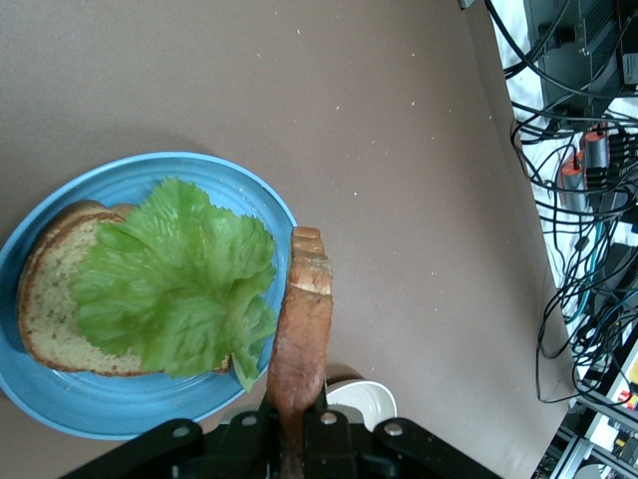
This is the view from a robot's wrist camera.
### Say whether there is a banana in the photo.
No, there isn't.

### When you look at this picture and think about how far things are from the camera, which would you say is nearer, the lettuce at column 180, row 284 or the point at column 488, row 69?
The lettuce at column 180, row 284.

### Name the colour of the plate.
Blue

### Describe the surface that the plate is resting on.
The plate is on a plain, brownish-grey tabletop with a few crumbs on it.

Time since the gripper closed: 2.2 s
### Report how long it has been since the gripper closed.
It has been 2.2 seconds since the gripper closed.

